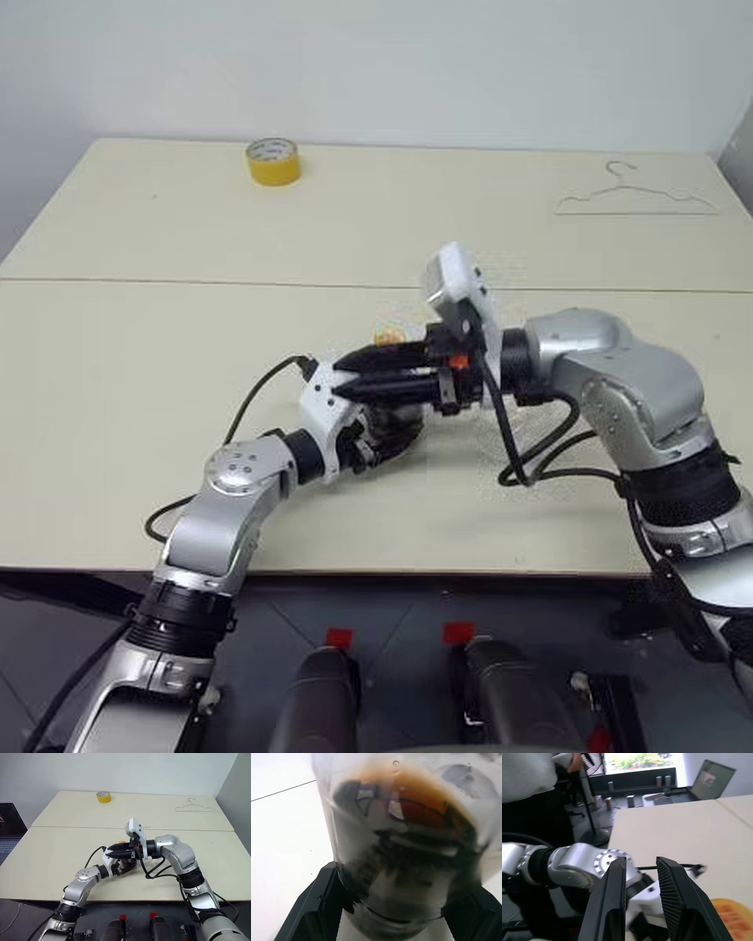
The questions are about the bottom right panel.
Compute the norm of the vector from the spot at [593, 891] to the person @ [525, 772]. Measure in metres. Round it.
0.52 m
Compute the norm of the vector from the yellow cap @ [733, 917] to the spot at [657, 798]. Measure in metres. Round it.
0.82 m
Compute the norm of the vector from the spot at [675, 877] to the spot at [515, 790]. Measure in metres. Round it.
0.53 m
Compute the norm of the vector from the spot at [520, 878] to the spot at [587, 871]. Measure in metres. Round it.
0.12 m
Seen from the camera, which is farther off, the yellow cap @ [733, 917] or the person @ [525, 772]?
The person
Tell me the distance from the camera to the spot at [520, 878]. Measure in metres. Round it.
0.24 m
